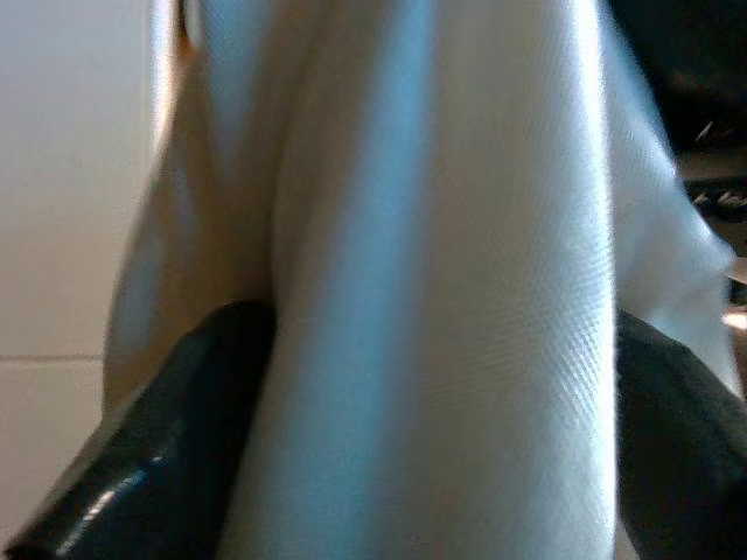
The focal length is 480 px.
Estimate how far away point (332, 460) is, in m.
0.06
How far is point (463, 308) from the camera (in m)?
0.06
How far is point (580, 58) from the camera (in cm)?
6.1
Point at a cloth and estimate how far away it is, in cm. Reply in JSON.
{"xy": [439, 180], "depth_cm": 6.3}
